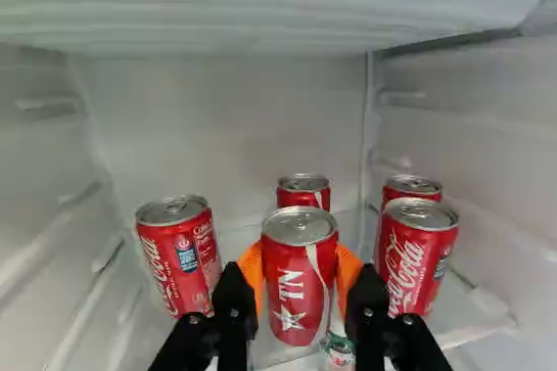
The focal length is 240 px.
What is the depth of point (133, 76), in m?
0.280
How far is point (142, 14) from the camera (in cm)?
11.6
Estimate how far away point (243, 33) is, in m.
0.163
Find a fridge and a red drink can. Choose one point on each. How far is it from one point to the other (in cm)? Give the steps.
Fridge: pixel (133, 81), depth ≈ 28.1 cm
Red drink can: pixel (399, 185), depth ≈ 24.8 cm
Difference across the image ≈ 32.4 cm
Depth difference = 28.1 - 24.8 = 3.3 cm
Distance = √(difference across the image² + depth difference²) = √(32.4² + 3.3²) = 32.6 cm
